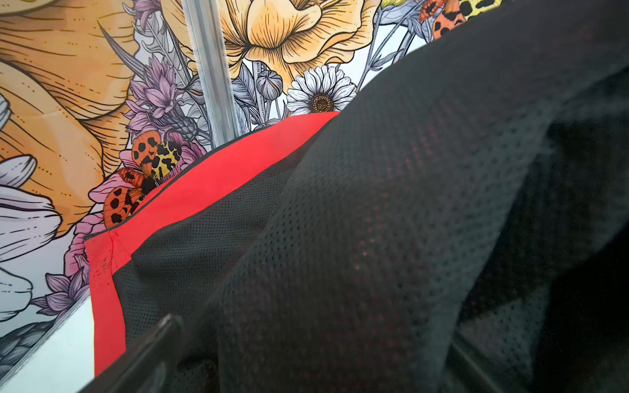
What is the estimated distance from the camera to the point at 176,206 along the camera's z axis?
0.253m

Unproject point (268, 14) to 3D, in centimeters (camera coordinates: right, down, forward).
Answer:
(-7.4, -27.1, 38.7)

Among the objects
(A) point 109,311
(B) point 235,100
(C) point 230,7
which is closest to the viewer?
(A) point 109,311

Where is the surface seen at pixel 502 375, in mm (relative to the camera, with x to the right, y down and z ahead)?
(47, 42, 66)

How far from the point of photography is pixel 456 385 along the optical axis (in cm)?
7.9

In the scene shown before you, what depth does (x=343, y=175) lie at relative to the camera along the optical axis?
87mm

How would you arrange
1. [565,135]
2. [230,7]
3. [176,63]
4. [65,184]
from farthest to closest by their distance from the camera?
[230,7] > [176,63] > [65,184] > [565,135]

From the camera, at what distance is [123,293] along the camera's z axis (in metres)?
0.216

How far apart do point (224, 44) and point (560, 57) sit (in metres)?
0.471

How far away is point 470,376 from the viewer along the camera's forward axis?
0.072 m

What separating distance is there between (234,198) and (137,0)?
0.878 feet

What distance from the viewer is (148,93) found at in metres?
0.326

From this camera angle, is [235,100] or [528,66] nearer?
[528,66]

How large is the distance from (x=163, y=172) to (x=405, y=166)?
39.5cm

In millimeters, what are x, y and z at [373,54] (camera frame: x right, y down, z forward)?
(92, -209, 392)

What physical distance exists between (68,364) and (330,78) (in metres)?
0.448

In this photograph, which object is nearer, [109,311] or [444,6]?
[109,311]

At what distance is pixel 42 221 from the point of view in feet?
0.752

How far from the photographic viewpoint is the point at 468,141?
68 mm

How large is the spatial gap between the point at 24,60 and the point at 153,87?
0.138m

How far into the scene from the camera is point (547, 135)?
0.066 meters
